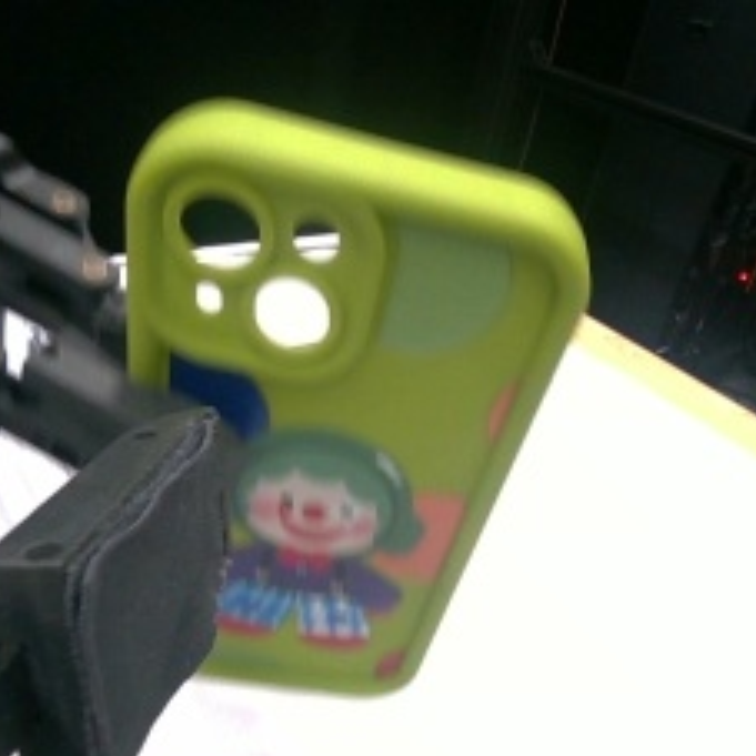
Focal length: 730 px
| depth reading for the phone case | 5.1 in |
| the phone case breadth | 3.0 in |
